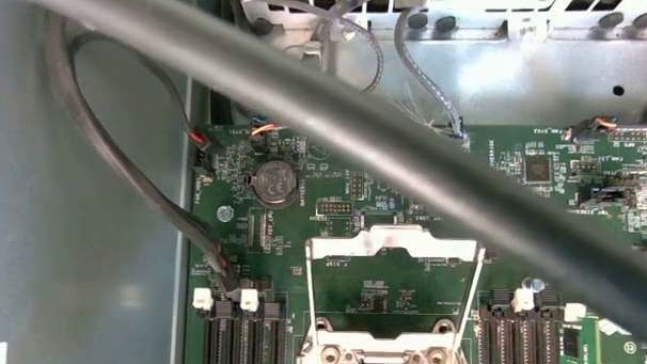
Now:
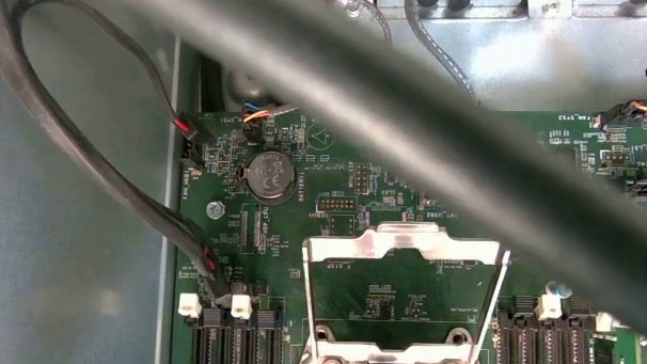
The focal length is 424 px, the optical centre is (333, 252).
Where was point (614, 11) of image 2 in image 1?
[585, 34]
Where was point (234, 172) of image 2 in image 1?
[242, 179]
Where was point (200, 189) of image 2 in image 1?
[210, 194]
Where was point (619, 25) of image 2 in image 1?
[590, 47]
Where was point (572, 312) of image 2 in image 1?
[543, 304]
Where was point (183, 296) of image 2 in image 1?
[197, 290]
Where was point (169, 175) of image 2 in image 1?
[183, 182]
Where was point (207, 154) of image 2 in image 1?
[217, 162]
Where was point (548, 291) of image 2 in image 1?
[523, 286]
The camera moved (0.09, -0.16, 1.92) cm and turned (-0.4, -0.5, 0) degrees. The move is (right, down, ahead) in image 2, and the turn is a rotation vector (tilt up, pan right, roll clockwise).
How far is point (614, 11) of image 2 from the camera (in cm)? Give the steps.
In image 1: (585, 34)
Lens distortion: small
Without the rotation = (585, 34) rotated by (0.4, 0.5, 0) degrees = (591, 29)
Parallax in x = 591 - 614 = -23 px
Pixels from centre = 591 - 333 = 258 px
Depth = (focal length · move right - pixels from centre · move ahead) / parallax = (424 · 0.09 - 258 · 1.92) / (-23) = (38.16 - 495.36) / (-23) = -457.2 / (-23) = 19.9 cm
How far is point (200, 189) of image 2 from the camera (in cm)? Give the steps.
In image 1: (210, 194)
Lens distortion: small
Without the rotation = (210, 194) rotated by (0.4, 0.5, 0) degrees = (214, 191)
Parallax in x = 214 - 200 = 14 px
Pixels from centre = 214 - 333 = -119 px
Depth = (focal length · move right - pixels from centre · move ahead) / parallax = (424 · 0.09 - (-119) · 1.92) / 14 = (38.16 - (-228.48)) / 14 = 266.64 / 14 = 19.0 cm
